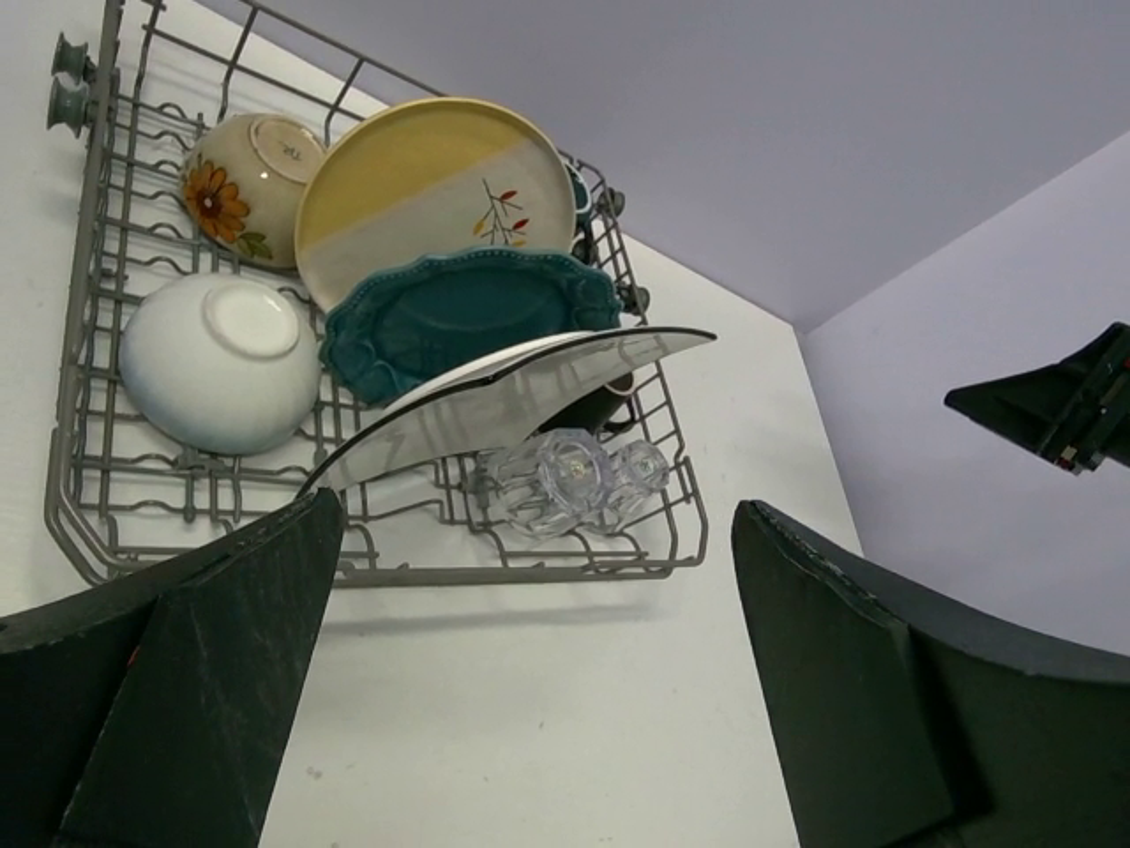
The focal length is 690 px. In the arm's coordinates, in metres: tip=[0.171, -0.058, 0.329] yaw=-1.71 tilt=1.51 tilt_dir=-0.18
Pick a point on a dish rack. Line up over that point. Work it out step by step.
Dish rack: at (135, 499)
Where the gripper would land: (165, 738)
Error right in the image ≈ -0.057 m
Error up in the image ≈ 0.122 m
Image right, in the arm's axes = (cos(yaw), sin(yaw)) = (cos(-1.71), sin(-1.71)) = (-0.139, -0.990)
Image up, in the arm's axes = (-sin(yaw), cos(yaw)) = (0.990, -0.139)
Move = error right × image right + error up × image up = -0.057 × (-0.139, -0.990) + 0.122 × (0.990, -0.139) = (0.129, 0.039) m
Goal = tip + move = (0.171, -0.058) + (0.129, 0.039) = (0.300, -0.019) m
Length of the move = √(0.129² + 0.039²) = 0.135 m
Lined up before moving (within 0.02 m)? 0.135 ≥ 0.02, so no
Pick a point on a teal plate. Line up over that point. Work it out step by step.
Teal plate: at (421, 318)
Where the gripper would land: (165, 738)
Error right in the image ≈ 0.055 m
Error up in the image ≈ 0.256 m
Image right, in the arm's axes = (cos(yaw), sin(yaw)) = (cos(-1.71), sin(-1.71)) = (-0.139, -0.990)
Image up, in the arm's axes = (-sin(yaw), cos(yaw)) = (0.990, -0.139)
Move = error right × image right + error up × image up = 0.055 × (-0.139, -0.990) + 0.256 × (0.990, -0.139) = (0.246, -0.090) m
Goal = tip + move = (0.171, -0.058) + (0.246, -0.090) = (0.417, -0.148) m
Length of the move = √(0.246² + (-0.090)²) = 0.262 m
Lined up before moving (within 0.02 m)? 0.262 ≥ 0.02, so no
